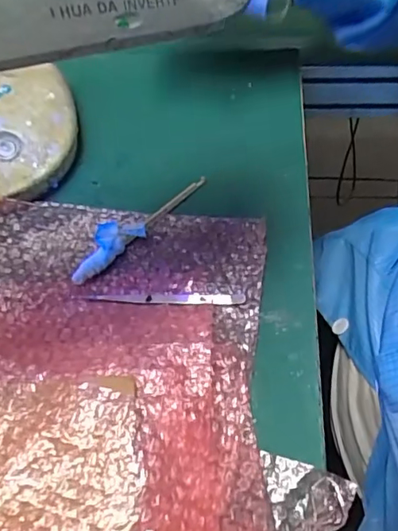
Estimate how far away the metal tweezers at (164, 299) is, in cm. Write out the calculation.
Edges: (84, 299), (246, 299)
Actual size across the line of sight ≈ 13.1 cm
Size in the image = 246 − 84 = 162 px
Focal length ≈ 520 px
Distance = focal length × actual size / size in the image = 520 × 13.1 / 162 = 42.0 cm
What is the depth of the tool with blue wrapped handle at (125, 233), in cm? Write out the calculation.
Edges: (73, 282), (203, 176)
Actual size across the line of sight ≈ 14.4 cm
Size in the image = √((203 − 73)² + (282 − 176)²) = 168 px
Distance = focal length × actual size / size in the image = 520 × 14.4 / 168 = 44.6 cm
